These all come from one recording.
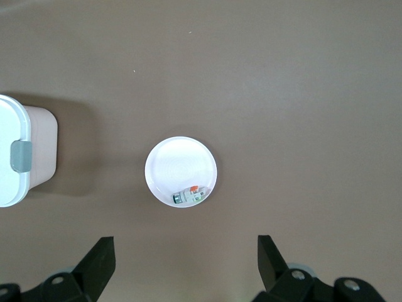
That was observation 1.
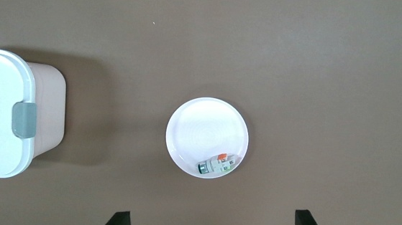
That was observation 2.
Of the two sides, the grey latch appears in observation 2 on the left.
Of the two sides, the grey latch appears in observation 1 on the left.
